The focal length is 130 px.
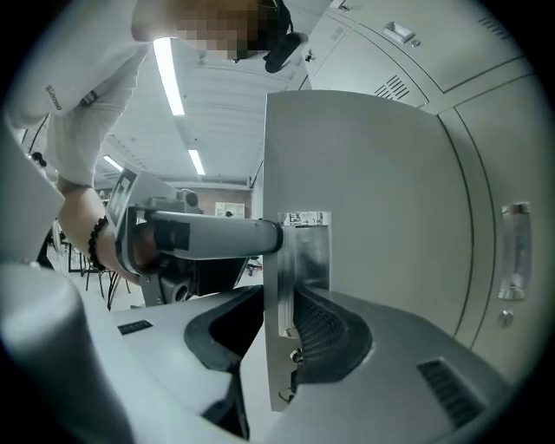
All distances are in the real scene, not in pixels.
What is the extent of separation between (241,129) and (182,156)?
5.447 feet

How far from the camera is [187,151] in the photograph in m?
2.437

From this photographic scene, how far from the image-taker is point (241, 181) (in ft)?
14.028

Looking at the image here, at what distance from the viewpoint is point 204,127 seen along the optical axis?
75.95 inches

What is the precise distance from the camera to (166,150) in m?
2.219

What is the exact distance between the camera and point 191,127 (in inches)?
73.49

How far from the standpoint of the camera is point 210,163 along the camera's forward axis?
119.53 inches

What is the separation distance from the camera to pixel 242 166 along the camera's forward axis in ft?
11.241

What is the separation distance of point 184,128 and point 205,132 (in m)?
0.408

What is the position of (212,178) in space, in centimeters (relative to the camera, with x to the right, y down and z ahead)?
(-210.2, -135.1, 377.0)

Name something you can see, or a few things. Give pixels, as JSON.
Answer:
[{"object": "latch plate", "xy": [306, 251]}]

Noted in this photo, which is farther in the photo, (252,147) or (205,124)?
(252,147)

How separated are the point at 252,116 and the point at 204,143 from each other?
1.224 meters

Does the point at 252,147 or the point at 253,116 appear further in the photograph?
the point at 252,147

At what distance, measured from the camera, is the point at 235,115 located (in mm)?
1838

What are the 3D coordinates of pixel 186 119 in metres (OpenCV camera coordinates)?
(-1.610, -1.768, 1.650)

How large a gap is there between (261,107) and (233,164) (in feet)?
5.898
